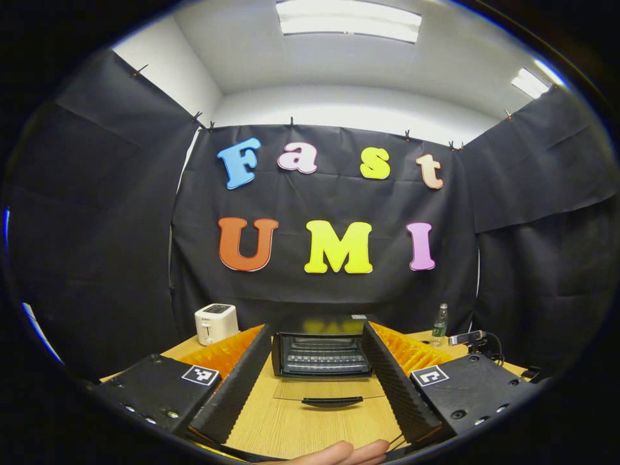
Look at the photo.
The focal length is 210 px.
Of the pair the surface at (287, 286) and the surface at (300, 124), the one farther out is the surface at (300, 124).
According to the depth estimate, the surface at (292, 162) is 1.08m from the camera.
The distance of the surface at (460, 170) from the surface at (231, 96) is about 2.07m.
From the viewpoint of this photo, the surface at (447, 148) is 1.06m away.
